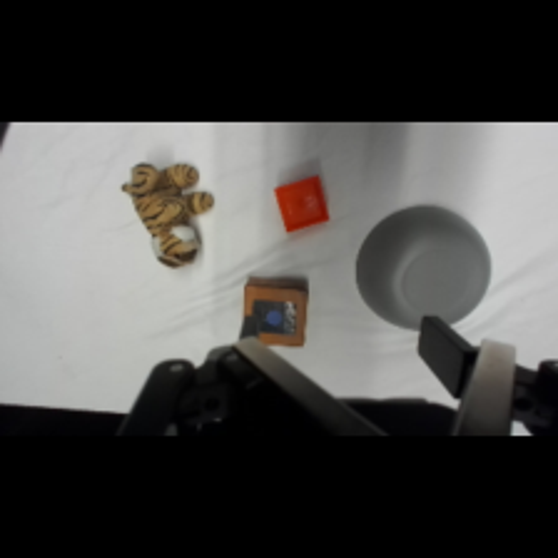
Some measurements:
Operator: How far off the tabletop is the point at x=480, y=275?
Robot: approximately 2.4 inches
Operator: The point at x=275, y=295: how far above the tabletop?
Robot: approximately 1.4 inches
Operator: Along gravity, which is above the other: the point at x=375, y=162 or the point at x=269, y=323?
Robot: the point at x=269, y=323
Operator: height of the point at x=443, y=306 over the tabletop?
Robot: approximately 2.6 inches
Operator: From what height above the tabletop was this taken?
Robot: approximately 17.1 inches
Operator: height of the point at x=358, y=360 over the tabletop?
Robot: approximately 0.0 inches
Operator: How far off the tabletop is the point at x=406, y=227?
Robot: approximately 1.7 inches
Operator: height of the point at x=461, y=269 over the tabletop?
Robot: approximately 2.6 inches
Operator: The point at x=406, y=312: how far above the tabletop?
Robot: approximately 2.4 inches
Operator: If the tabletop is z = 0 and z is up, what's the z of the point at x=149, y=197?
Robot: approximately 2.0 inches
